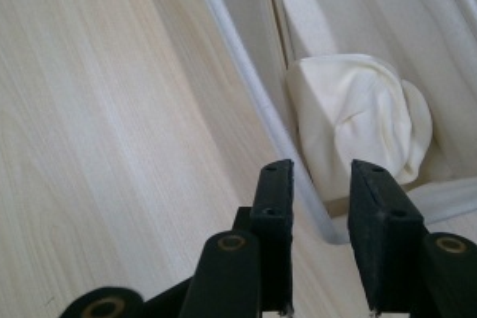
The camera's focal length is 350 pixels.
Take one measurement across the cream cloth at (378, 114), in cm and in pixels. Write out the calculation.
True size ≈ 7.6 cm
Opposite edges: (300, 133), (425, 104)
Size in the image = sqrt((425 - 300)^2 + (133 - 104)^2) = 128 px
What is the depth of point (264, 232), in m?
0.075
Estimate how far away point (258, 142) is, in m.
0.246
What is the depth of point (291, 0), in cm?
24.6
